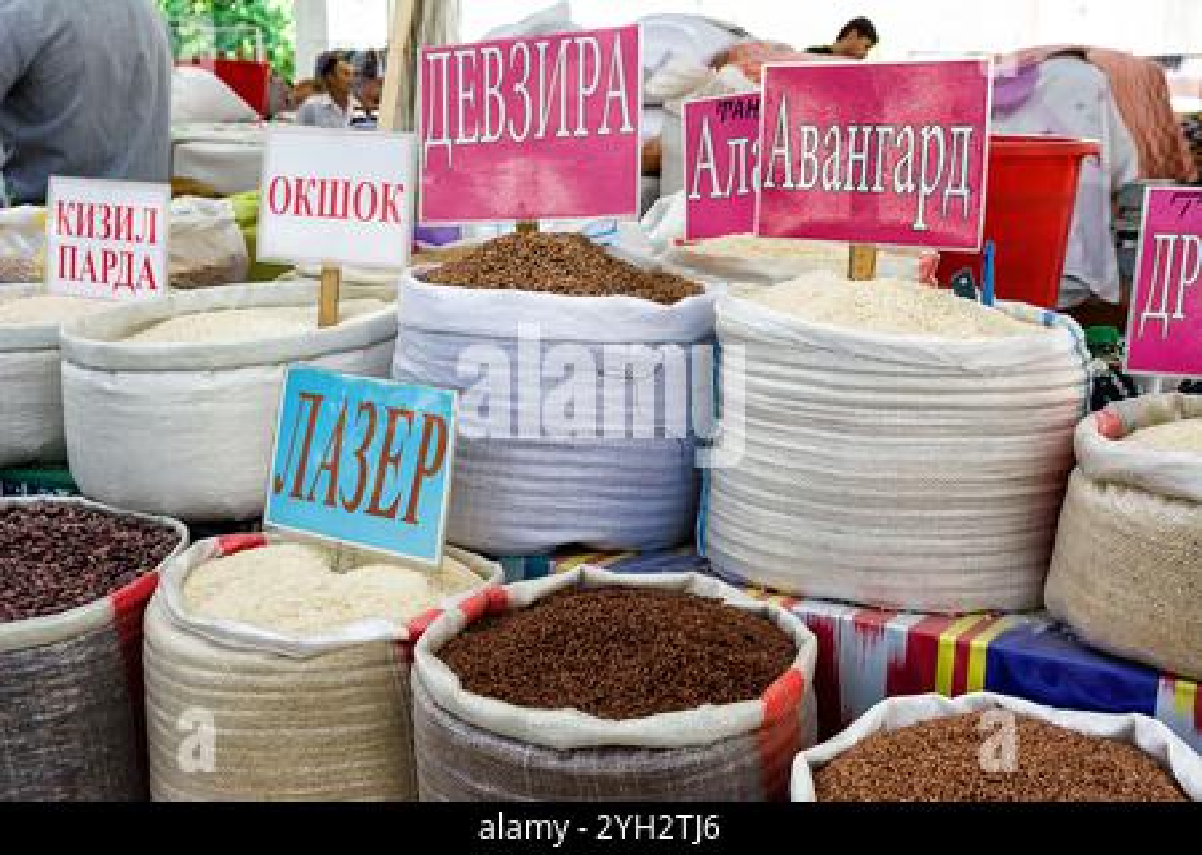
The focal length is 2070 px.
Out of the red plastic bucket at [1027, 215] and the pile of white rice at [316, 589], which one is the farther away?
The red plastic bucket.

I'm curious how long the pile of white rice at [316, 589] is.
1.2 feet.

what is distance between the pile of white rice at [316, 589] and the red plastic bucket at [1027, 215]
4.5 feet.

